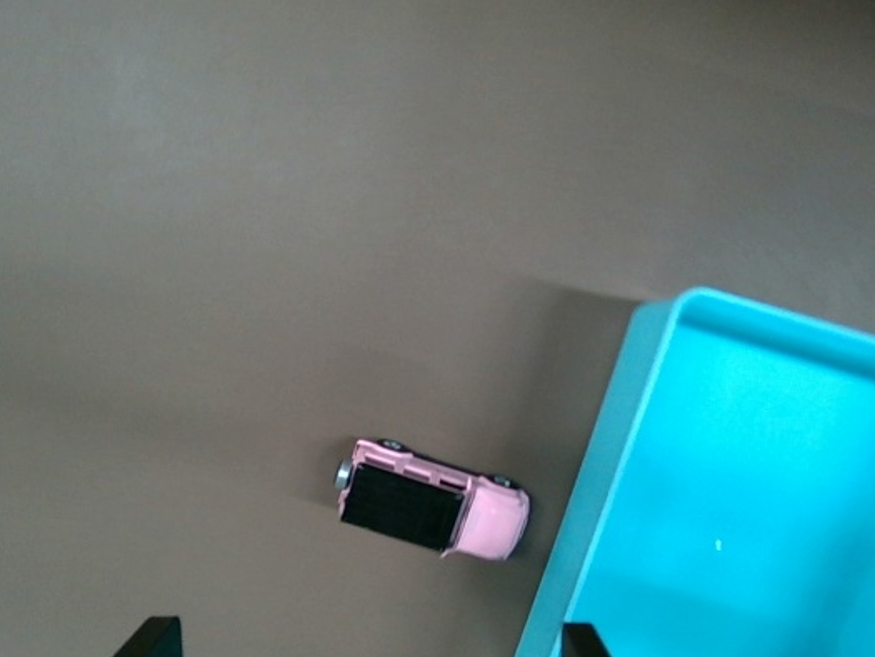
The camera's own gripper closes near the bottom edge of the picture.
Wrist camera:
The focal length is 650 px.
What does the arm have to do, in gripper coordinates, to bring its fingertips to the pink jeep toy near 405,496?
Move the gripper 0.005 m right, 0.030 m down and 0.246 m forward.

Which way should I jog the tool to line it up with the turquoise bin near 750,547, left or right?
right

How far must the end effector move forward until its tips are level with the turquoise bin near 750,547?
The turquoise bin near 750,547 is 0.279 m ahead.

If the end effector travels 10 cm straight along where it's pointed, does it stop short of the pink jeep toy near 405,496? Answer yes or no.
Yes

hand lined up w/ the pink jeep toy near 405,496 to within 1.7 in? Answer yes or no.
Yes

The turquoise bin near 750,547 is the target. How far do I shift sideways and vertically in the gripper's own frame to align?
It's 0.248 m right and 0.078 m down.

